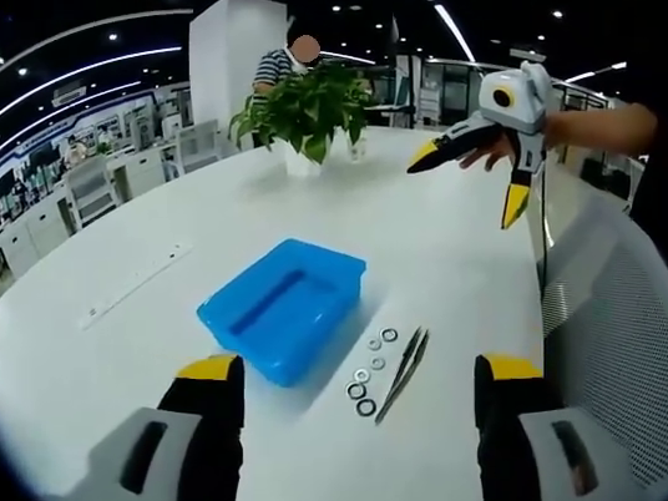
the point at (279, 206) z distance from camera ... 59.1 centimetres.
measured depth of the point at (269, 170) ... 86.1 centimetres.
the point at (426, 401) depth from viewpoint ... 20.4 centimetres.
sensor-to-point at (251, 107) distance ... 62.1 centimetres.
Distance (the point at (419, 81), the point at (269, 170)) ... 599.9 centimetres.
